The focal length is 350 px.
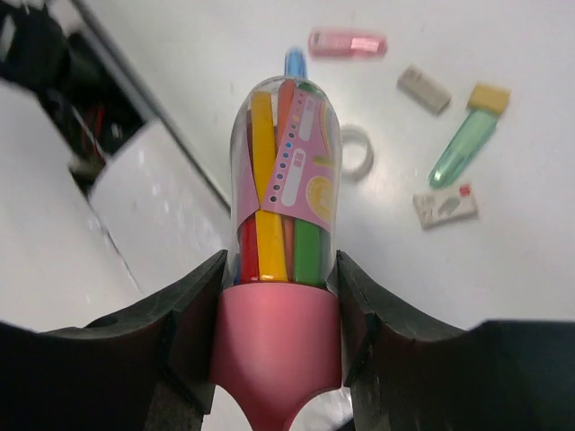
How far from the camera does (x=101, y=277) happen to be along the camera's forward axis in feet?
1.466

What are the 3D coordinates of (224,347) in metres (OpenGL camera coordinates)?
(-0.021, -0.040, -0.104)

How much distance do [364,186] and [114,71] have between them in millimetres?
367

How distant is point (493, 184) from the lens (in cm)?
33.6

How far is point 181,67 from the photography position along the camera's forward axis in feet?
1.464

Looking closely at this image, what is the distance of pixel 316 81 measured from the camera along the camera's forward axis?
39.5 cm

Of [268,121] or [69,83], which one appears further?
[69,83]

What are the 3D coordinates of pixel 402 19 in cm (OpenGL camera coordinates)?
(11.6, 20.8, -37.6)

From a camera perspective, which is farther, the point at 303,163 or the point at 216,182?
the point at 216,182

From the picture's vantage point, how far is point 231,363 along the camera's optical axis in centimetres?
10.1

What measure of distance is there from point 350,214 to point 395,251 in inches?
2.34

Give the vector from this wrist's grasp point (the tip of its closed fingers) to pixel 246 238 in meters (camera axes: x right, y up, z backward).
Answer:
(-0.011, 0.010, 0.029)

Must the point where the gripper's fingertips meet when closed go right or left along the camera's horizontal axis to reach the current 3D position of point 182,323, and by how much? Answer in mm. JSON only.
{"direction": "left", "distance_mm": 20}

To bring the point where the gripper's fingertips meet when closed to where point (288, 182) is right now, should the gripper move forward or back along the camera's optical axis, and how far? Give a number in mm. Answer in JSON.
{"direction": "back", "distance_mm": 25}

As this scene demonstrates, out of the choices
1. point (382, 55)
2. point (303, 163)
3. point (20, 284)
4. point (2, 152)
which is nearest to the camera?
point (303, 163)

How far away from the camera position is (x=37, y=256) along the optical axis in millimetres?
477

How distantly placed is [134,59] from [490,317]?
0.520 m

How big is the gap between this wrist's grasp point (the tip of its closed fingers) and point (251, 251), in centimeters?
3.4

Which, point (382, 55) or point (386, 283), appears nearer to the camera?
point (386, 283)

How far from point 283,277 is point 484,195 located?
29.6cm

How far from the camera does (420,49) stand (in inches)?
14.49

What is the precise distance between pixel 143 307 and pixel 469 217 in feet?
1.073

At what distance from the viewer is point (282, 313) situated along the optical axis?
0.336 feet

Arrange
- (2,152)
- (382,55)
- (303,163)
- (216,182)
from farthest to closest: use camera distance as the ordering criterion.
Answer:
(2,152)
(216,182)
(382,55)
(303,163)

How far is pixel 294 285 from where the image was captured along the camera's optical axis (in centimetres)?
10.6

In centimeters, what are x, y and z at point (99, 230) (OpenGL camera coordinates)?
(-25.5, -2.3, -45.4)

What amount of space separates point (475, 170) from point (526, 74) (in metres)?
0.104
